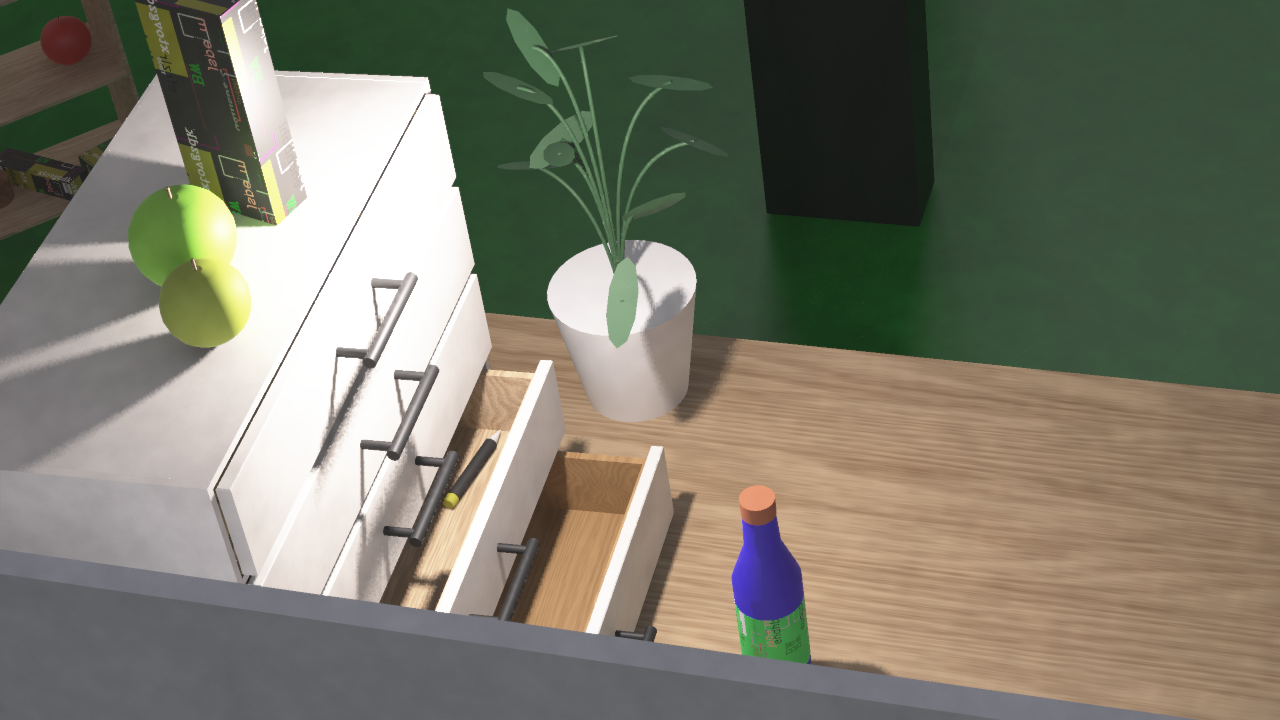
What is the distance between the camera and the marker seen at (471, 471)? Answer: 2.24 metres
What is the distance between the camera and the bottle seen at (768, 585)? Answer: 2.04 metres
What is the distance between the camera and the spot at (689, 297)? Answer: 2.37 metres
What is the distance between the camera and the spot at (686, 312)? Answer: 2.37 metres
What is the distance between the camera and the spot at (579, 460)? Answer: 2.29 metres
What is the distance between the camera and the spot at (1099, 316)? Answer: 3.49 metres
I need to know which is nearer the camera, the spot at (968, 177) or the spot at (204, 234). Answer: The spot at (204, 234)
